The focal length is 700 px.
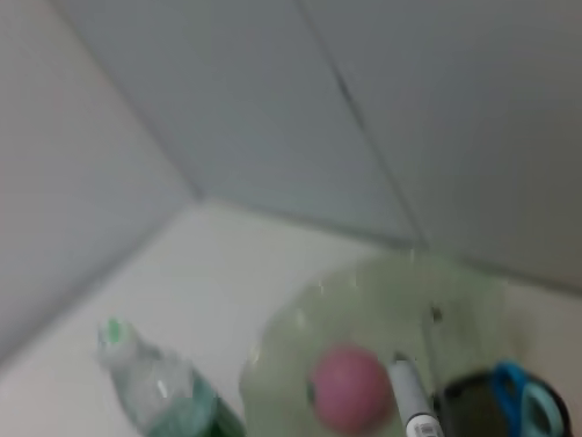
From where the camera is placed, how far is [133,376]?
1.571 feet

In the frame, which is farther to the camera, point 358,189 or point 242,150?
point 242,150

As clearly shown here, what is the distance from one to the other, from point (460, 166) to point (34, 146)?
0.543 meters

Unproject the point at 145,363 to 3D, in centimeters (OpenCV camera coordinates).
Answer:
(-10.0, 9.9, 48.1)

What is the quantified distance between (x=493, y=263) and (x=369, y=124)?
0.521 feet

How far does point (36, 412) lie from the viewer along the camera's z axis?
75.7 centimetres

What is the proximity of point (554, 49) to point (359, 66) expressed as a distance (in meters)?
0.164

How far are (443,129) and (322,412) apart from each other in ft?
0.742

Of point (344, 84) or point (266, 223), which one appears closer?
point (344, 84)

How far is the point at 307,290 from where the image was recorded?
0.611 metres

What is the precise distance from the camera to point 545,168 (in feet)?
1.558

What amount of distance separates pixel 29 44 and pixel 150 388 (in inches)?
20.04

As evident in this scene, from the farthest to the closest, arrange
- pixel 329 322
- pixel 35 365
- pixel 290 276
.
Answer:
pixel 35 365 > pixel 290 276 > pixel 329 322

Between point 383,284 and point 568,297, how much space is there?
0.477 feet

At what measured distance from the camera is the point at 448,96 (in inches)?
19.30

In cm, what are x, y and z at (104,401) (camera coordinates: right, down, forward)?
(-18.9, 18.6, 71.4)

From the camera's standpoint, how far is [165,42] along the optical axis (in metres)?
0.714

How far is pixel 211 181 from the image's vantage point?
2.967 ft

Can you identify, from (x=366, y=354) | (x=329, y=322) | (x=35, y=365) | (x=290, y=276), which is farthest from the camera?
(x=35, y=365)

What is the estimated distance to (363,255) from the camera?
2.317ft

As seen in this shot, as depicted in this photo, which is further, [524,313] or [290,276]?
[290,276]

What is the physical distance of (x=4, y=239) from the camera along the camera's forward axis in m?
0.863

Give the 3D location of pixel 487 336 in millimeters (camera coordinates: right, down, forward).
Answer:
(143, 86, 513)
